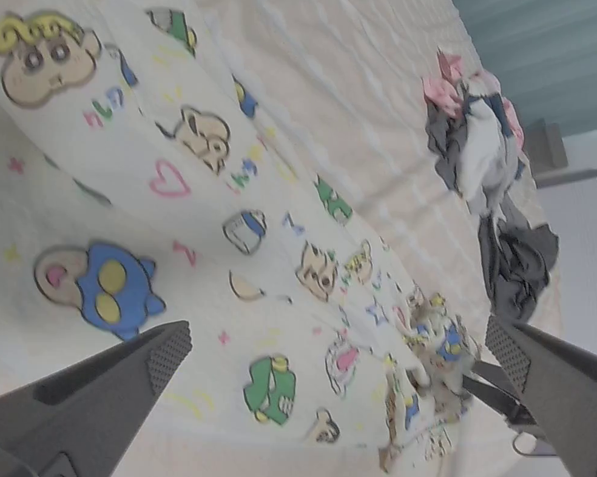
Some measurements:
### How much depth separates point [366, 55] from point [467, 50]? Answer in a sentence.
Depth difference is 494 mm.

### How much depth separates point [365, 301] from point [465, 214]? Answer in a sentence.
Depth difference is 294 mm.

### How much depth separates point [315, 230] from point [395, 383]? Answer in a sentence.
Depth difference is 70 mm.

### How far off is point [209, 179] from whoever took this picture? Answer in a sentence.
It's 178 mm away.

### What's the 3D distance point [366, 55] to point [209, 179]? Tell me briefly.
Somewhere around 292 mm.

